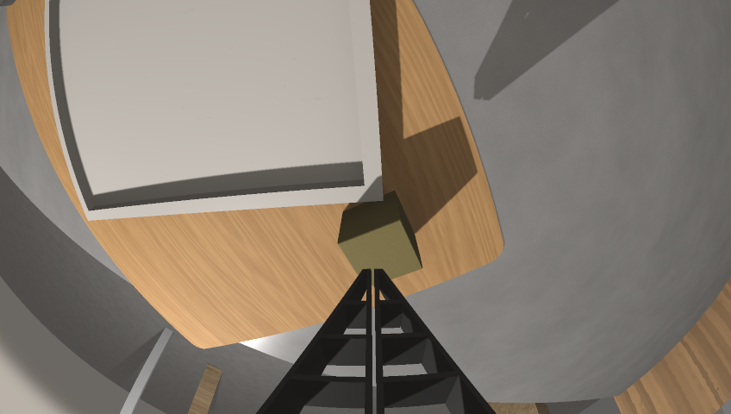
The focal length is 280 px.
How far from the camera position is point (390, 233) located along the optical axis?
111mm

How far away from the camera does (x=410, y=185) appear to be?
0.132 metres

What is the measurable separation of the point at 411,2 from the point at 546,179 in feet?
0.364

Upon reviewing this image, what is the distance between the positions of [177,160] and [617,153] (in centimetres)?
25.1

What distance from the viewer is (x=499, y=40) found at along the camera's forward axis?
9.9cm

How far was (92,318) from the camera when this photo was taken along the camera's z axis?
1.397m

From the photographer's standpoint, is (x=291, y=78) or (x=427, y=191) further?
(x=427, y=191)

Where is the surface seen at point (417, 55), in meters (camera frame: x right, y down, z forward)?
(0.022, -0.063, 0.104)

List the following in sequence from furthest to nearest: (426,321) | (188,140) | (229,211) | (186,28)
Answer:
(426,321), (229,211), (188,140), (186,28)

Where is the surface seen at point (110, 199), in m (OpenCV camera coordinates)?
(-0.172, -0.005, 0.134)

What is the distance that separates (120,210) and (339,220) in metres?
0.142

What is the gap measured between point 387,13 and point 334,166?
0.071 m

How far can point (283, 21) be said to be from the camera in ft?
0.311

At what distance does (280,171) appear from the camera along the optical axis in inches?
4.96

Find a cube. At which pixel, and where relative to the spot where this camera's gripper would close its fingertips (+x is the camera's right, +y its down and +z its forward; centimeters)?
[379, 238], offset (0.3, -1.3, 1.4)

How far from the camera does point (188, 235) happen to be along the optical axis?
0.148m

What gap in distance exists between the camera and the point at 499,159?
0.410 ft

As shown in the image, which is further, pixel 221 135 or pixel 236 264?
pixel 236 264
